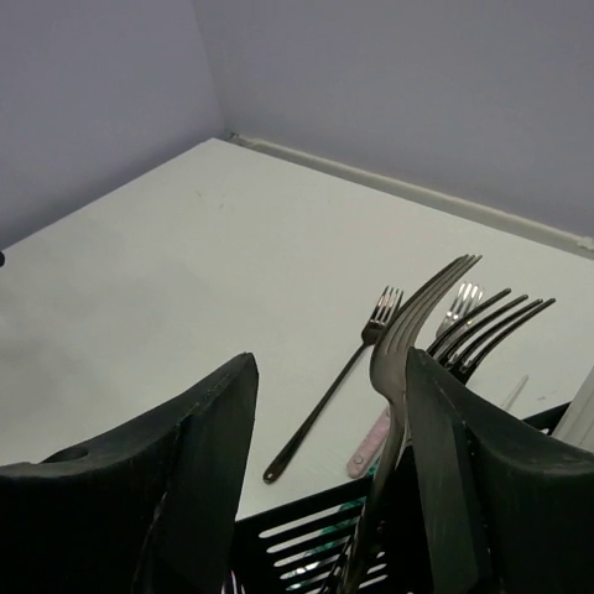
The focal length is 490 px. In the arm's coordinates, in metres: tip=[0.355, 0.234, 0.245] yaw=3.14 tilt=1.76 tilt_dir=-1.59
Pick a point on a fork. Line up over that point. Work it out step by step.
Fork: at (390, 300)
Spot straight below the gripper: (349, 474)
Offset right in the image ~ 0.031 m
Offset up in the image ~ 0.276 m
Image right, in the arm's axes = (cos(yaw), sin(yaw)) = (cos(3.14), sin(3.14)) = (-1.000, 0.002)
Image up, in the arm's axes = (-sin(yaw), cos(yaw)) = (-0.002, -1.000)
Move = offset right * image right + offset up * image up = 0.031 * (-1.000, 0.002) + 0.276 * (-0.002, -1.000) = (-0.032, -0.276) m
Goal = tip + move = (0.355, 0.234) + (-0.032, -0.276) = (0.323, -0.042) m
Distance to move = sqrt((-0.032)**2 + (-0.276)**2) = 0.278 m
Lined up before moving (within 0.02 m)? 0.278 >= 0.02, so no
